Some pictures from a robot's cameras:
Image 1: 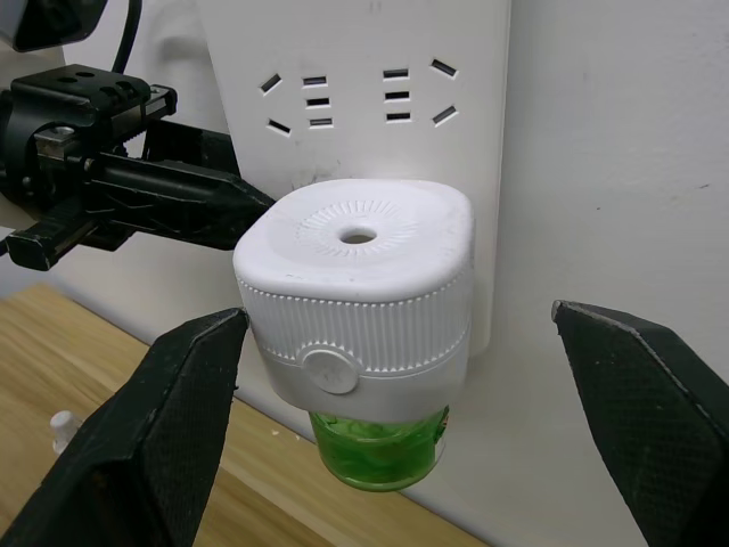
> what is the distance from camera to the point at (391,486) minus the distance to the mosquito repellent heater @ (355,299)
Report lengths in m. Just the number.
0.047
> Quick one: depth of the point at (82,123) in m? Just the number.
0.141
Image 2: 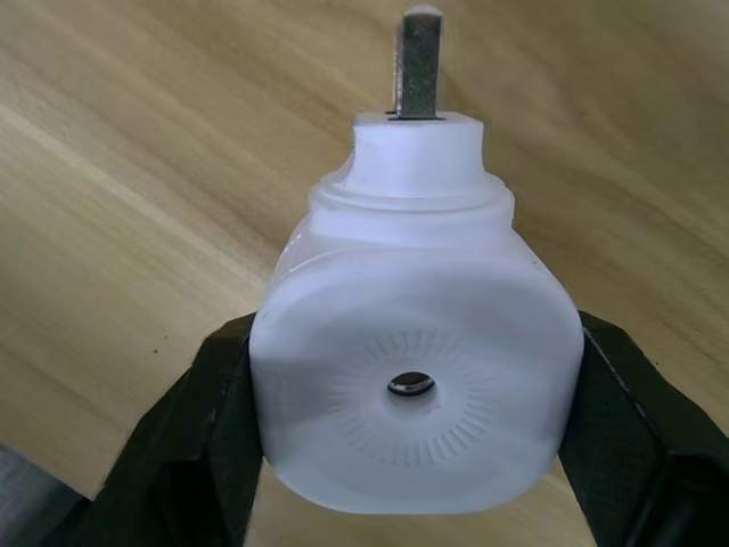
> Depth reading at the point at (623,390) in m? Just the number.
0.064
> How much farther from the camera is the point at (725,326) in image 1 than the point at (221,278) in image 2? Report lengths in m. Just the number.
0.037
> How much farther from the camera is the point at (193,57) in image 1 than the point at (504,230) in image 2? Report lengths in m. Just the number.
0.162
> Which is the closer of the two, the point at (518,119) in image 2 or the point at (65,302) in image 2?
point at (518,119) in image 2
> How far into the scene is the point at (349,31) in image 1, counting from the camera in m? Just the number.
0.121
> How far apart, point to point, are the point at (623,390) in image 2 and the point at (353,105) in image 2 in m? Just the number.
0.088
